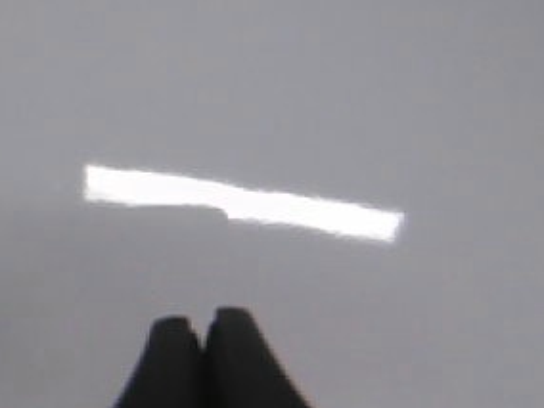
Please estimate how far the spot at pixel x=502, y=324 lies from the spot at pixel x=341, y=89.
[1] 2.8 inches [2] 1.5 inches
1
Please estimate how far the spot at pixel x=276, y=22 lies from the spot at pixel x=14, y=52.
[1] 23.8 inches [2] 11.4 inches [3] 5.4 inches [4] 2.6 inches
4
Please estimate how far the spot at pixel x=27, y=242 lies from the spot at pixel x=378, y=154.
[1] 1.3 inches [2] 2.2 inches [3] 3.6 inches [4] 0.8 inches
3
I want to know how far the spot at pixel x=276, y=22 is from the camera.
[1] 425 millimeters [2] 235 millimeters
2
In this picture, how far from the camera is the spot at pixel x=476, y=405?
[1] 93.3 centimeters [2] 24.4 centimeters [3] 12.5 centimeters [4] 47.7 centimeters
2
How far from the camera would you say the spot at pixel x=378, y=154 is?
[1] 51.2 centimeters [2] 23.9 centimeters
2
